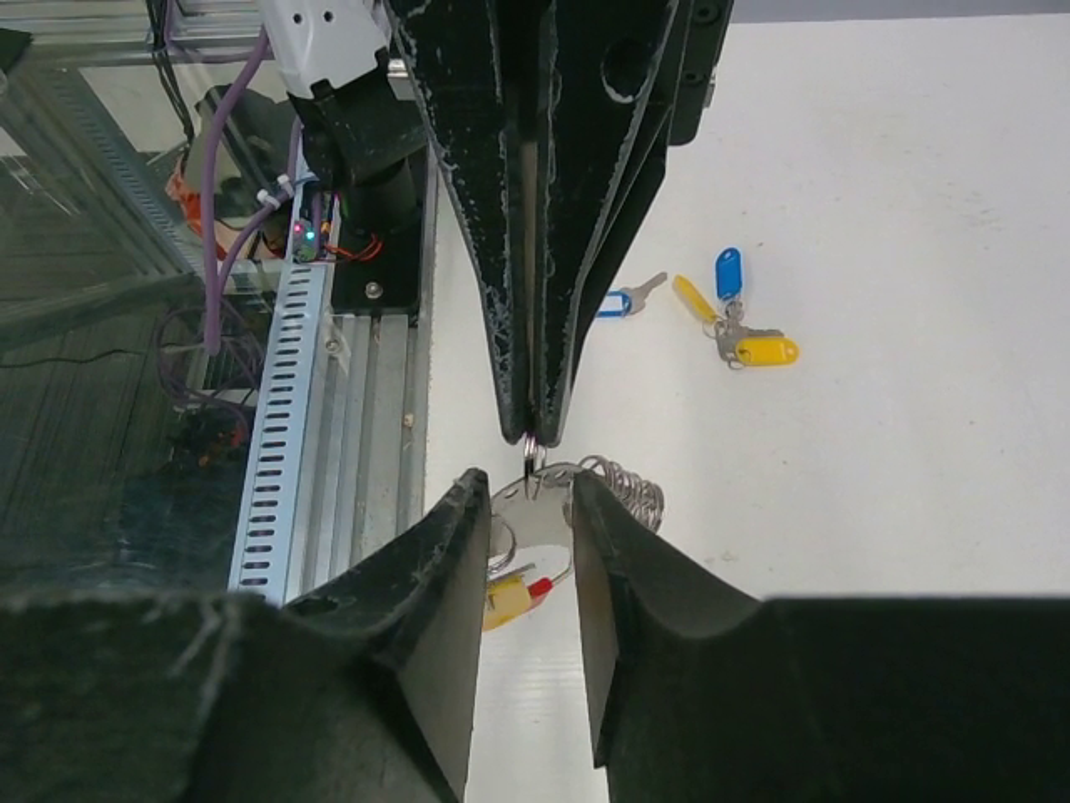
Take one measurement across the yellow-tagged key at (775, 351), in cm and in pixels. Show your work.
Physical size ≈ 4.7 cm
Endpoints: (736, 351), (798, 351)
Size in the image = 798 - 736 = 62 px
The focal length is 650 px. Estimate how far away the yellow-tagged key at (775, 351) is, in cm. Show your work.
Distance = focal length · physical size / size in the image = 650 · 4.7 / 62 = 49.3 cm
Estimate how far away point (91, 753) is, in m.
0.03
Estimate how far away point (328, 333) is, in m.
0.51
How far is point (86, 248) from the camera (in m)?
0.89
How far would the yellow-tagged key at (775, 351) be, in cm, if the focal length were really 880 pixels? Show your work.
Distance = focal length · physical size / size in the image = 880 · 4.7 / 62 = 66.7 cm
